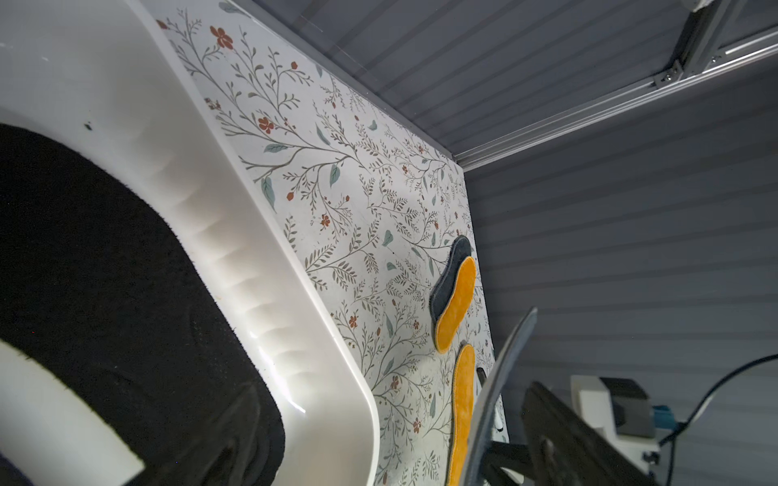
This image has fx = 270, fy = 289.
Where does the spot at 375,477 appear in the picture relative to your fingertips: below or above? below
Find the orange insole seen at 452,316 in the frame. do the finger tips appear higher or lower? lower
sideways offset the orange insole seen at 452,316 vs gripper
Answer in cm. right: 11.7
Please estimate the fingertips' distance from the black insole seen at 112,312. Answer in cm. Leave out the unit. 15.3
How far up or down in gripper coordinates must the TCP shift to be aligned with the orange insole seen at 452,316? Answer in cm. down: 25.0
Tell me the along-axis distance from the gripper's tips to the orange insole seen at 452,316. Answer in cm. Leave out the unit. 32.6
